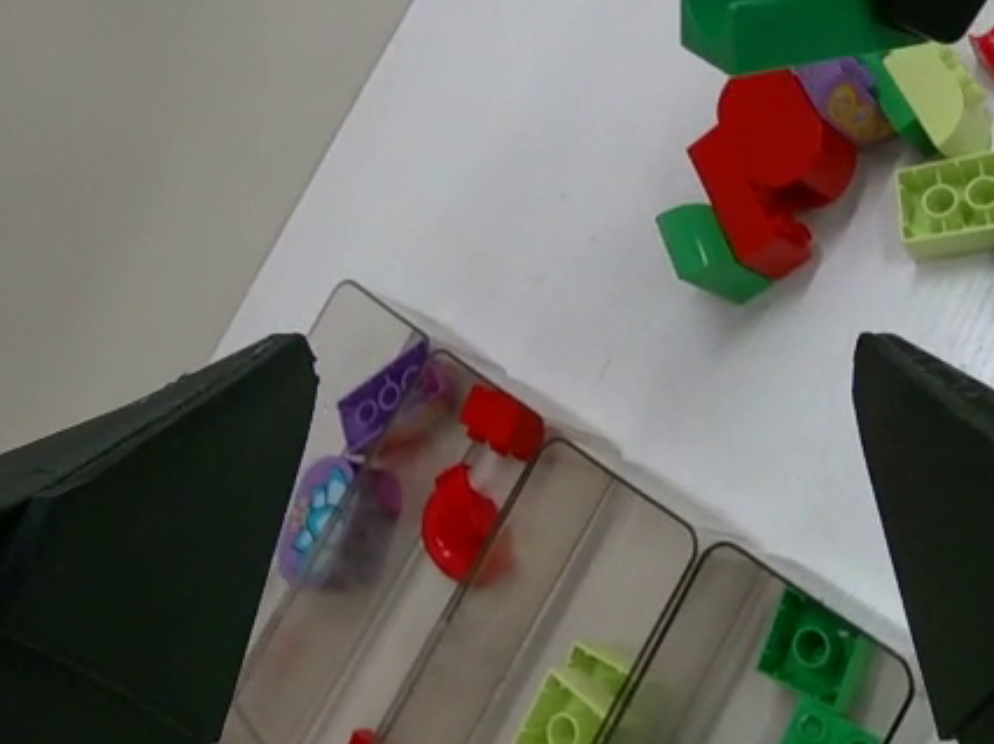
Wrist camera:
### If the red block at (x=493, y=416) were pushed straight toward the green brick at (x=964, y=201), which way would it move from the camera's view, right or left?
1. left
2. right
2.

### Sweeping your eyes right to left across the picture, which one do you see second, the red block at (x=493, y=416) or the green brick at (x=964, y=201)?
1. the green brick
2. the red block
2.

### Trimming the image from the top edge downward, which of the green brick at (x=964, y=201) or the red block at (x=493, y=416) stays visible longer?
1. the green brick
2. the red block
2.

